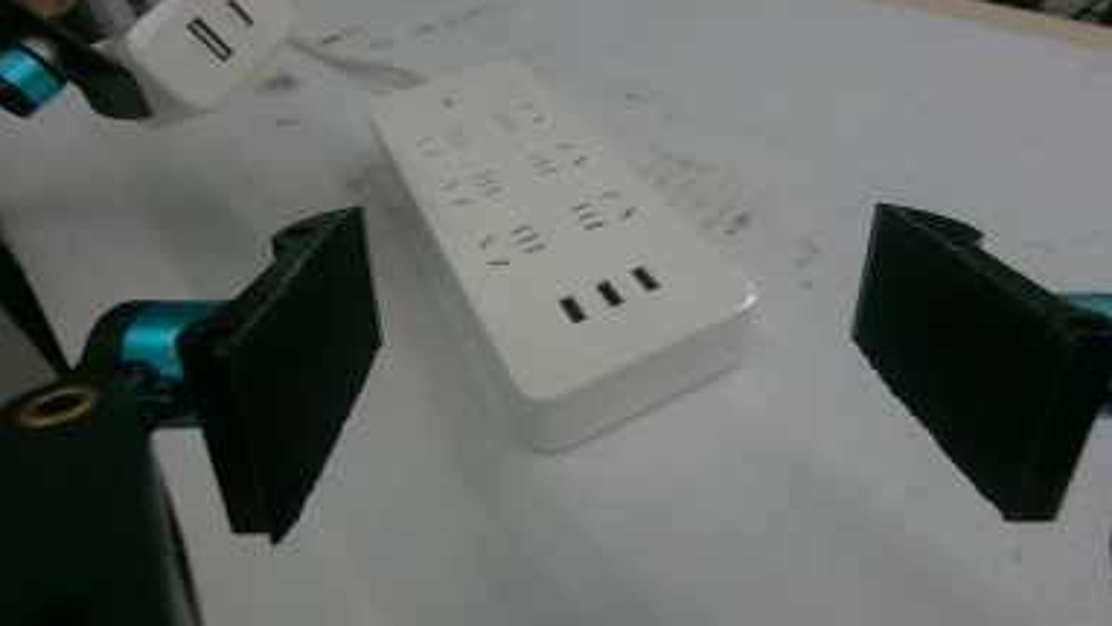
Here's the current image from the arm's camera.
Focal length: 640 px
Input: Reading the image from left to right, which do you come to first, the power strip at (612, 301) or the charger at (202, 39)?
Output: The charger
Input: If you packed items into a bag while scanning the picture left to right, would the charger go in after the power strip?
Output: No
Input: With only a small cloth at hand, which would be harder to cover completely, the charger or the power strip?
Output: The power strip
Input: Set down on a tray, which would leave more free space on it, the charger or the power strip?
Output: The charger
